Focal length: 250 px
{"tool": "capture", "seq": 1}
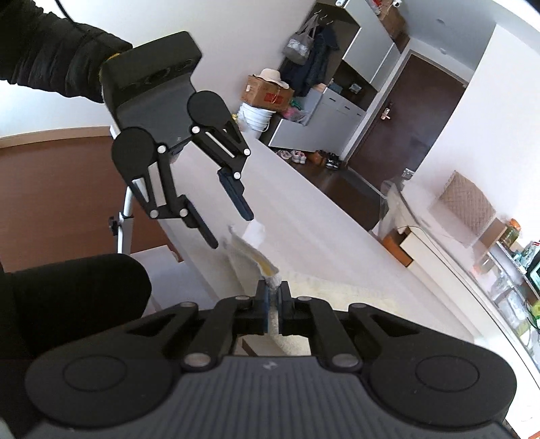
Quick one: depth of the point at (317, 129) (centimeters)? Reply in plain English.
The depth at the point at (317, 129) is 272.6 cm.

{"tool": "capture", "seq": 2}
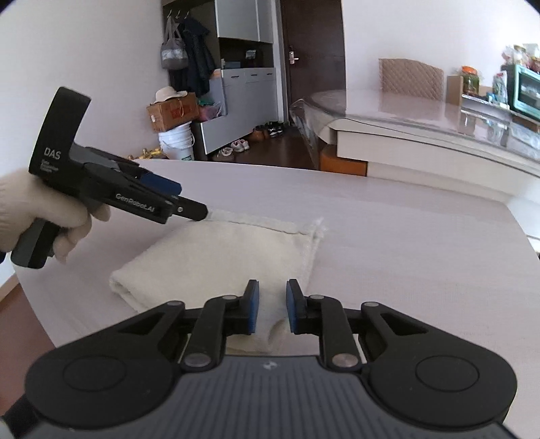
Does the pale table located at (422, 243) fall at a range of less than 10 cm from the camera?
no

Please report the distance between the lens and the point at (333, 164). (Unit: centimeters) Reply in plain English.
From the viewpoint of this photo, the point at (333, 164) is 38.2 cm away.

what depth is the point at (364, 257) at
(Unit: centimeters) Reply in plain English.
From the look of it, the point at (364, 257) is 21.3 cm from the camera.

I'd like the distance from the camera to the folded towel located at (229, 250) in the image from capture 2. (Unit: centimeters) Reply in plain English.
From the look of it, the folded towel located at (229, 250) in the image from capture 2 is 21.4 cm from the camera.

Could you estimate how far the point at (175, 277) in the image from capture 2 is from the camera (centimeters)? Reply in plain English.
In camera coordinates, the point at (175, 277) in the image from capture 2 has a depth of 17.3 cm.

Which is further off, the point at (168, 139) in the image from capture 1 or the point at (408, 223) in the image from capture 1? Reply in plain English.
Out of the point at (168, 139) in the image from capture 1 and the point at (408, 223) in the image from capture 1, the one further from the camera is the point at (408, 223) in the image from capture 1.

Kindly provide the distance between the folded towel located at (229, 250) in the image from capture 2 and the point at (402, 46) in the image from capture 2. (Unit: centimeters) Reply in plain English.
The folded towel located at (229, 250) in the image from capture 2 and the point at (402, 46) in the image from capture 2 are 182.2 cm apart.

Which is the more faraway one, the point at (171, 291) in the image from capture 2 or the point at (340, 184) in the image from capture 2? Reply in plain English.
Of the point at (171, 291) in the image from capture 2 and the point at (340, 184) in the image from capture 2, the more distant from the viewpoint is the point at (340, 184) in the image from capture 2.

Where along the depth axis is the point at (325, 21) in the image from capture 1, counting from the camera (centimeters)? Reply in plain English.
In camera coordinates, the point at (325, 21) in the image from capture 1 has a depth of 188.8 cm.

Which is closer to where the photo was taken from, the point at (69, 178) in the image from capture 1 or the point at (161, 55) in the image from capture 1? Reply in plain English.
Of the point at (69, 178) in the image from capture 1 and the point at (161, 55) in the image from capture 1, the camera is closer to the point at (161, 55) in the image from capture 1.

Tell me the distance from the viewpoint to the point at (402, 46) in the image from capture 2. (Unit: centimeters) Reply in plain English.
The image puts the point at (402, 46) in the image from capture 2 at a depth of 117.3 cm.

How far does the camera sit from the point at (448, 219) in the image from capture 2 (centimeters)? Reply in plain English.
The point at (448, 219) in the image from capture 2 appears at a camera distance of 24.9 cm.

